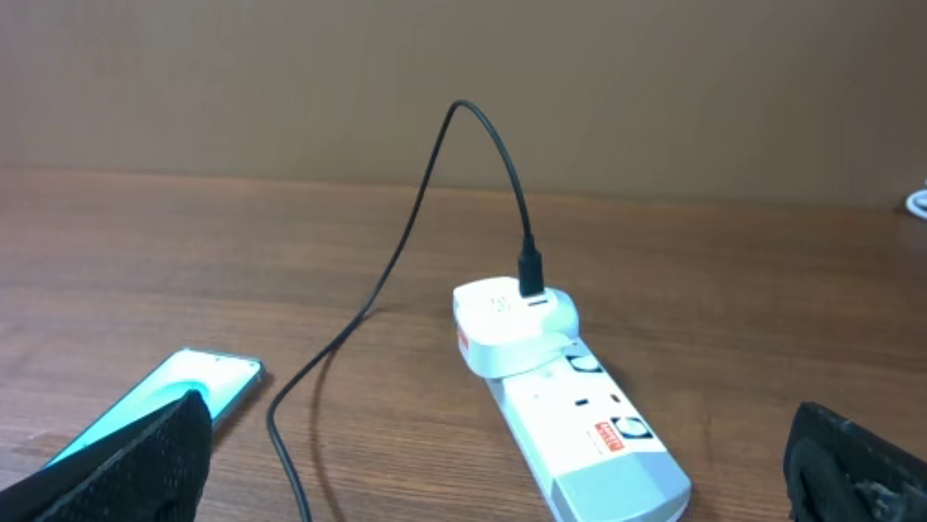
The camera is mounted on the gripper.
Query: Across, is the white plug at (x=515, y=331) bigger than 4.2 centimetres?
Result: yes
